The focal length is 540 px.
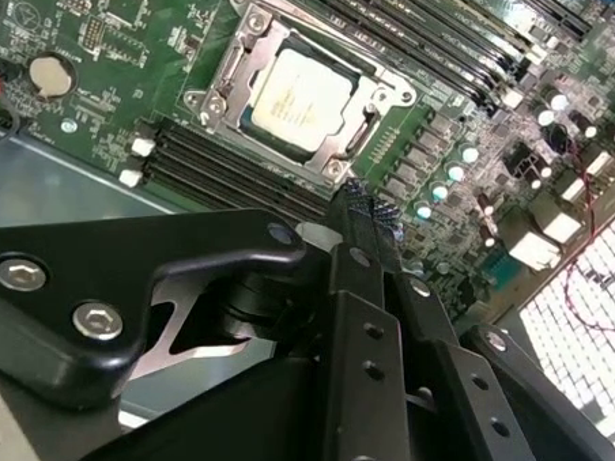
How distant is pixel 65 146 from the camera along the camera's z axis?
29.8cm

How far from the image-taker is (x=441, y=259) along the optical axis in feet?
1.08

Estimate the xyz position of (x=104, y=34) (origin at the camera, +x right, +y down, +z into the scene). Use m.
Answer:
(-0.098, -0.095, 0.266)

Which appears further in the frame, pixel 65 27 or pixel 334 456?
pixel 65 27

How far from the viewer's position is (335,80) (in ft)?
0.87

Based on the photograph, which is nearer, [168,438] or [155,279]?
[168,438]

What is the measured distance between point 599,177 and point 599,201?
0.042ft

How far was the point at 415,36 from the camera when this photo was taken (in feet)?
0.85

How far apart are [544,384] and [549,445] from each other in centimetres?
1.6

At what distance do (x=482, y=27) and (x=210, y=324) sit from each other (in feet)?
0.69

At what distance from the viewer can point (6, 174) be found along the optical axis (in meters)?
0.27

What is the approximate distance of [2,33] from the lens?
26.7 centimetres

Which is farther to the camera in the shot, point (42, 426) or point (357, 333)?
point (357, 333)

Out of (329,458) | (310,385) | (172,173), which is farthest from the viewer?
(172,173)

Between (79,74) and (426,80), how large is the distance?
17.4cm

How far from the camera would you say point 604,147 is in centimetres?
28.0

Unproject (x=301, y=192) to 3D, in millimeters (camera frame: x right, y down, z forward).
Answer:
(-3, -21, 306)

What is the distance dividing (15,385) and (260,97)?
0.723ft

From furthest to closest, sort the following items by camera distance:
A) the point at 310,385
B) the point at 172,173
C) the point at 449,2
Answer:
the point at 172,173, the point at 449,2, the point at 310,385

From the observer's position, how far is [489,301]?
0.32 metres

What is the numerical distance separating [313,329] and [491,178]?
0.23 metres

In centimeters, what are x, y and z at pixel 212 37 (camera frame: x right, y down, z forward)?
(-4.5, -9.3, 26.5)

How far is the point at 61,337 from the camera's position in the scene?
0.07 meters
